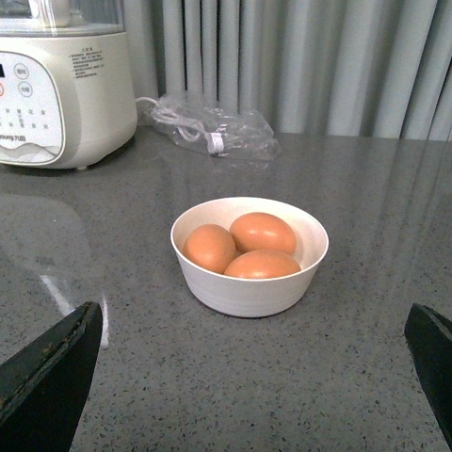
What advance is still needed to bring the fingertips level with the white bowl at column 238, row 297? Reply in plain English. The axial distance from the jaws to the white bowl at column 238, row 297 is 12.0 cm.
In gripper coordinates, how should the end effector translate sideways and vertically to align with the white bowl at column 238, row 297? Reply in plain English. Aligning the claw with the white bowl at column 238, row 297 in the gripper's own frame takes 0.6 cm to the right and 9.5 cm down.
